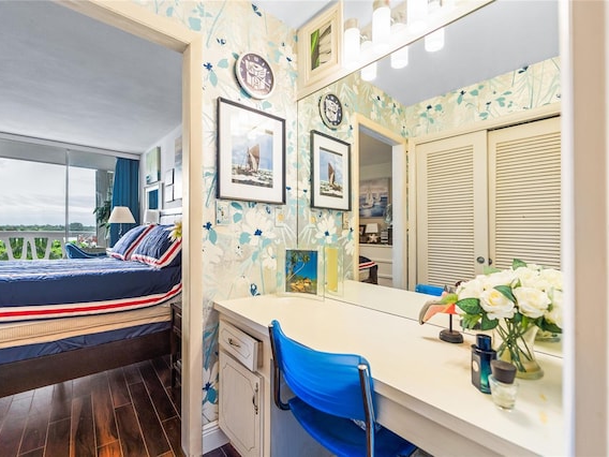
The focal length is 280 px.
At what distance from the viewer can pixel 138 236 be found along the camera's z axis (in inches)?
125

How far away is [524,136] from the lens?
3.20 ft

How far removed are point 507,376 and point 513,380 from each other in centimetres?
2

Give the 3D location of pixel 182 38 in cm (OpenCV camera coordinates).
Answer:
(-58, -91, 135)

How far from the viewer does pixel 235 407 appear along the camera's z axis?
132 cm

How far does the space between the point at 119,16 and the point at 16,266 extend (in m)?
2.37

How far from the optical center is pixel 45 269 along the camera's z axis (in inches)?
89.5

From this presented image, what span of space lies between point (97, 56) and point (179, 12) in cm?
156

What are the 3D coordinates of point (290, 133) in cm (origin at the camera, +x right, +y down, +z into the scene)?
(-9, -60, 180)

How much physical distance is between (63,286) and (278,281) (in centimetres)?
139

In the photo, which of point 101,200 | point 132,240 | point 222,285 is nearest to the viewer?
point 222,285

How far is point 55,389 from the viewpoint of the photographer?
202 cm

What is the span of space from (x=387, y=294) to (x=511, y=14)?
1.21 m

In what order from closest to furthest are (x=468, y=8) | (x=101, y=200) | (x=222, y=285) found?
(x=468, y=8)
(x=222, y=285)
(x=101, y=200)

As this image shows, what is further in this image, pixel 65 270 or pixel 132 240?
pixel 132 240

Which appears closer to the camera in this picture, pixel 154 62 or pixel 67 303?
pixel 67 303

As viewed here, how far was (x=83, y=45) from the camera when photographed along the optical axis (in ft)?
7.25

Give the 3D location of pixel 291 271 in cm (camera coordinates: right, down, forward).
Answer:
(-8, 26, 169)

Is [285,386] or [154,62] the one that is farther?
[154,62]

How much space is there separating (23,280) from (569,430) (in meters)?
2.45

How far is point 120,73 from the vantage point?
2.60 meters

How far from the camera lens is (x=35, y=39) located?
2.13m

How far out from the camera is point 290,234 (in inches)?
71.2
